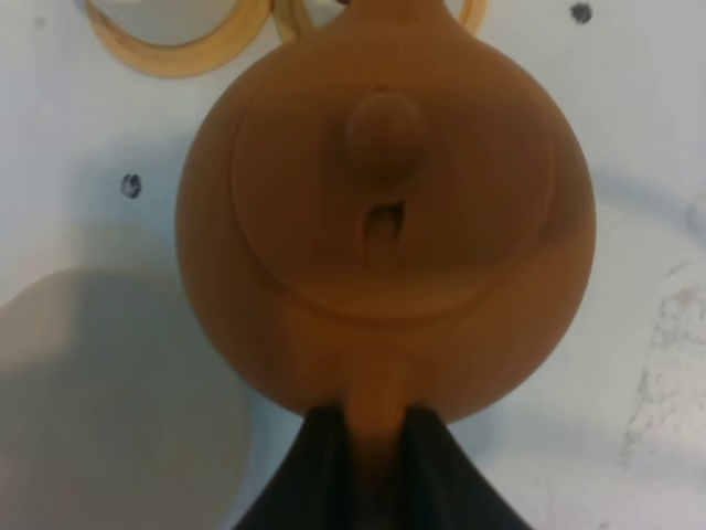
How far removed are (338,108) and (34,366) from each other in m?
0.19

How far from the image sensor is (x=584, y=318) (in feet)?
0.71

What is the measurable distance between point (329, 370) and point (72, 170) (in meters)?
0.19

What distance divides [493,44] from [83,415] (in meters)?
0.19

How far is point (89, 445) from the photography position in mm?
240

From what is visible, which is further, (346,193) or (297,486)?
(346,193)

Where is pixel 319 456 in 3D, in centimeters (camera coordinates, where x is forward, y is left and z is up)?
(8.4, 0.4, -2.4)

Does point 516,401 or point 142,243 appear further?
point 142,243

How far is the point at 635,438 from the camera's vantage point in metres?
0.21

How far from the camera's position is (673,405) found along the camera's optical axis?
21.0 centimetres

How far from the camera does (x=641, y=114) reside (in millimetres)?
217

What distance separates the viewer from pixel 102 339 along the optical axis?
0.24 m

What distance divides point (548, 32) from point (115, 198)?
0.16 m

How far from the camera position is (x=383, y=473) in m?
0.10

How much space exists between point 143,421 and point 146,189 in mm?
83

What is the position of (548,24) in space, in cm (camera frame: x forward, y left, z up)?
(22.4, -6.5, 7.9)

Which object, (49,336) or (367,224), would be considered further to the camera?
(49,336)

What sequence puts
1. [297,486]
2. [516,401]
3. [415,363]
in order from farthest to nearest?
[516,401]
[415,363]
[297,486]

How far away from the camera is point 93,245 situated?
0.816 ft

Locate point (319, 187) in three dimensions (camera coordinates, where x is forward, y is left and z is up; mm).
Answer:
(104, 5, 12)

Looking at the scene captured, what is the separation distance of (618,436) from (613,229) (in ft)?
0.21

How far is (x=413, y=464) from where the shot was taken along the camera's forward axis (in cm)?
8.8

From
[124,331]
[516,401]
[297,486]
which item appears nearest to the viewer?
[297,486]
